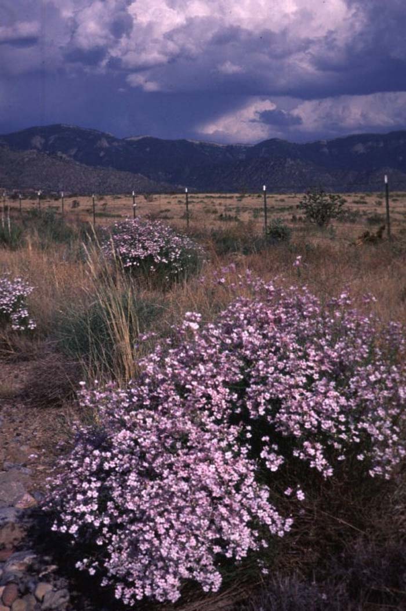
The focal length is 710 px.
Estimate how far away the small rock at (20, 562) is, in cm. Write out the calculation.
Edges: (5, 572), (30, 550)
True span ≈ 18.0 cm
Span in pixels = √((30 − 5)² + (572 − 550)²) = 33 px
Distance = focal length × true span / span in pixels = 710 × 18.0 / 33 = 387.3 cm
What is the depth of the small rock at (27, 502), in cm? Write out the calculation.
Edges: (33, 496), (19, 509)
True span ≈ 12.3 cm
Span in pixels = √((33 − 19)² + (509 − 496)²) = 19 px
Distance = focal length × true span / span in pixels = 710 × 12.3 / 19 = 459.6 cm
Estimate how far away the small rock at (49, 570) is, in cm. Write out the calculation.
Edges: (38, 575), (57, 566)
True span ≈ 10.9 cm
Span in pixels = √((57 − 38)² + (575 − 566)²) = 21 px
Distance = focal length × true span / span in pixels = 710 × 10.9 / 21 = 368.5 cm
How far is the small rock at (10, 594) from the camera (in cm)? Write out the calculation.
Edges: (10, 583), (10, 609)
True span ≈ 13.1 cm
Span in pixels = 609 − 583 = 26 px
Distance = focal length × true span / span in pixels = 710 × 13.1 / 26 = 357.7 cm
